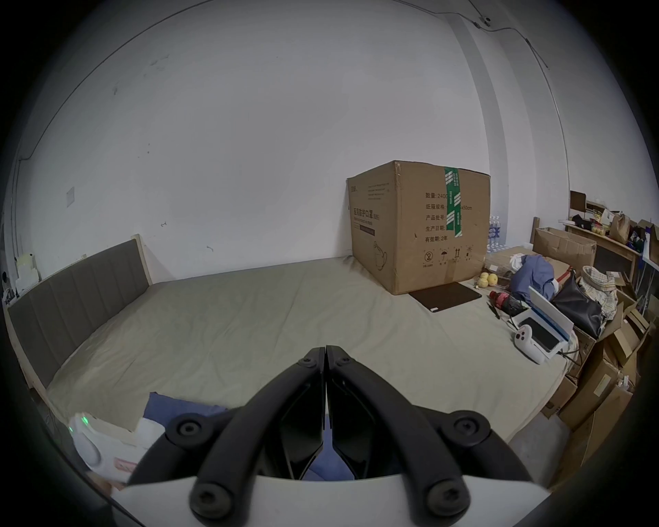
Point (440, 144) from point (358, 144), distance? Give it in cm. 64.5cm
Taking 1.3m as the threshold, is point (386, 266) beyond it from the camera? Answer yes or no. no
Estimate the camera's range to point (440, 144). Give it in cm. 109.4cm
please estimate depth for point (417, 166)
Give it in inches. 22.8in
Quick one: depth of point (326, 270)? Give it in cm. 101.3cm
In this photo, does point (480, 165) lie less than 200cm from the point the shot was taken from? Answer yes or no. yes
